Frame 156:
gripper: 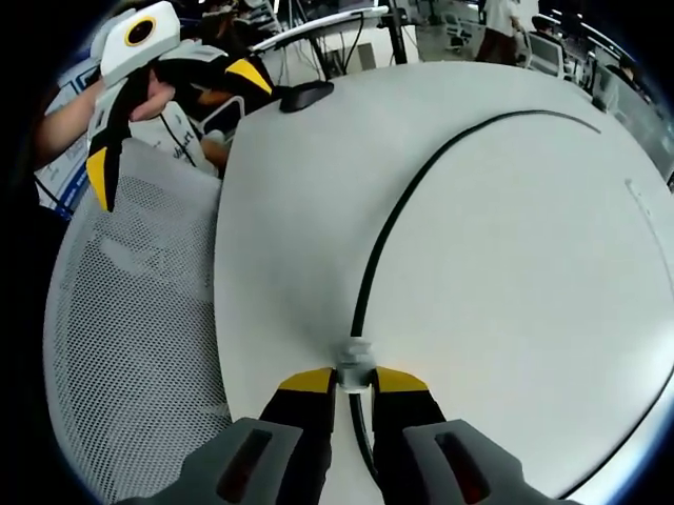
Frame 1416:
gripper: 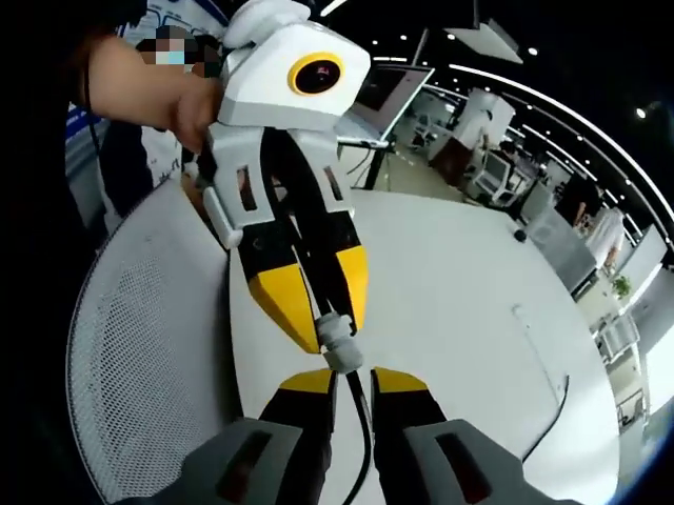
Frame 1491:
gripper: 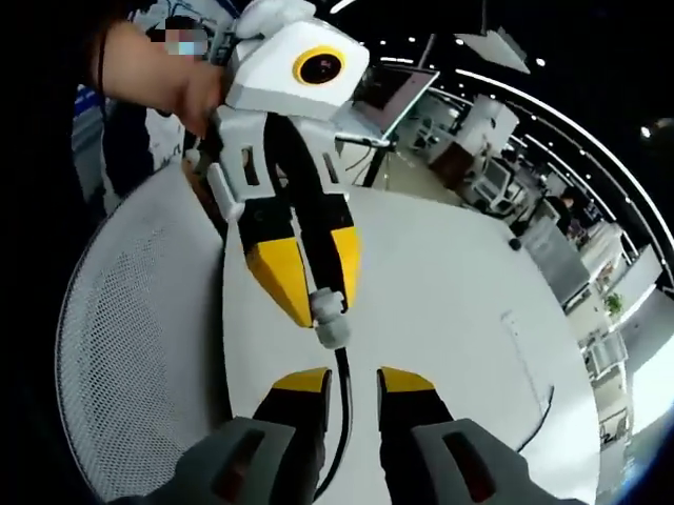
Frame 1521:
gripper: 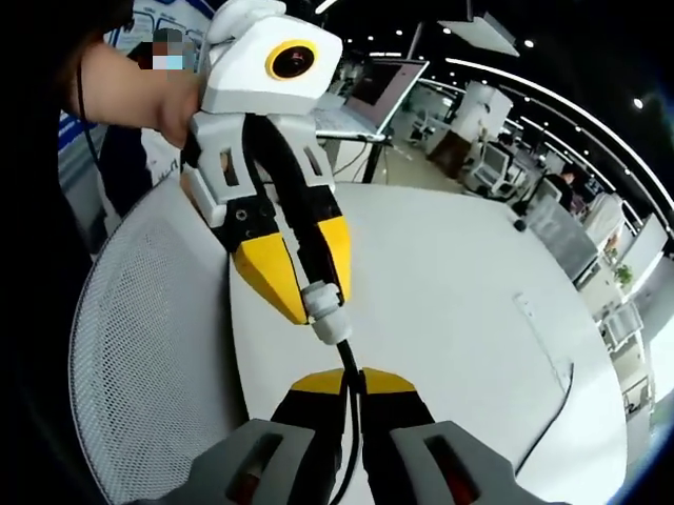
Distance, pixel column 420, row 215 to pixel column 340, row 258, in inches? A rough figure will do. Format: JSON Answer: {"estimate_in": 19}
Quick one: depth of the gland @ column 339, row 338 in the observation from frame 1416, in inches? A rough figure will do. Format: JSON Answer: {"estimate_in": 4}
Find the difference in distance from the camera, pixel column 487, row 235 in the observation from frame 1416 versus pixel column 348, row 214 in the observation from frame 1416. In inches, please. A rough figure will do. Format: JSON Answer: {"estimate_in": 20}
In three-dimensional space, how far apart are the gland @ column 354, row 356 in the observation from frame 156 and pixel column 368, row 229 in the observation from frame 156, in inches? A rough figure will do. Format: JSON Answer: {"estimate_in": 4}
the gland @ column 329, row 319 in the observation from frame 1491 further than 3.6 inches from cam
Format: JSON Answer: {"estimate": true}
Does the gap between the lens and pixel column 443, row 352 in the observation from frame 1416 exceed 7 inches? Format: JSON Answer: {"estimate": true}
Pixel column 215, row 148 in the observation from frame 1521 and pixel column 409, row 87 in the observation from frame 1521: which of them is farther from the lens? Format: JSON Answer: {"estimate": "pixel column 409, row 87 in the observation from frame 1521"}
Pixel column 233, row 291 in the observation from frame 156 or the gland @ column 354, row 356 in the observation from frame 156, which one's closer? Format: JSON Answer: {"estimate": "gland @ column 354, row 356 in the observation from frame 156"}
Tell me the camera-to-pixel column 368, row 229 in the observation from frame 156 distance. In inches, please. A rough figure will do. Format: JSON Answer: {"estimate_in": 6}
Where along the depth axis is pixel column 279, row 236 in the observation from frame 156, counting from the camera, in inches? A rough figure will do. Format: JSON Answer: {"estimate_in": 7}
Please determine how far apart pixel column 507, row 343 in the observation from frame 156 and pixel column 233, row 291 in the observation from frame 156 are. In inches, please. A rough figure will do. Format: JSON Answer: {"estimate_in": 8}
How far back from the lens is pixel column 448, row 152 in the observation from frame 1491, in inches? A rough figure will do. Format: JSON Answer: {"estimate_in": 118}
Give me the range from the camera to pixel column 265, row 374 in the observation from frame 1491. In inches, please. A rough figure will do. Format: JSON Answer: {"estimate_in": 9}
